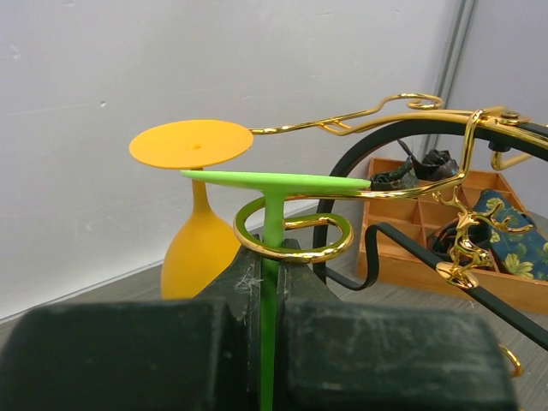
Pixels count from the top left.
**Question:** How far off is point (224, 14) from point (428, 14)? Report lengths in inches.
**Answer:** 17.5 inches

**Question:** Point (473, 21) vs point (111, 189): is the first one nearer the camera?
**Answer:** no

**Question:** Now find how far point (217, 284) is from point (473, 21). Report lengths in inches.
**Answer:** 32.7 inches

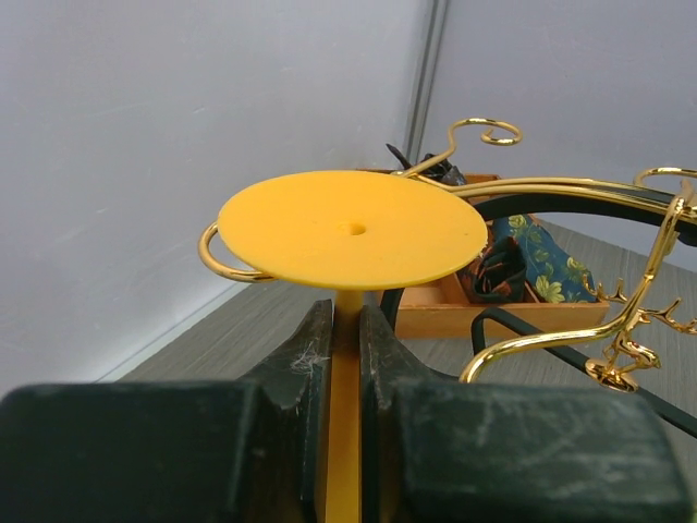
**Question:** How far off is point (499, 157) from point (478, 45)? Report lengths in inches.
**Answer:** 7.8 inches

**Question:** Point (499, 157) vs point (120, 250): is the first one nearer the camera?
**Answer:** no

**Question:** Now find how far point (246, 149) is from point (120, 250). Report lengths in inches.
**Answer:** 7.0 inches

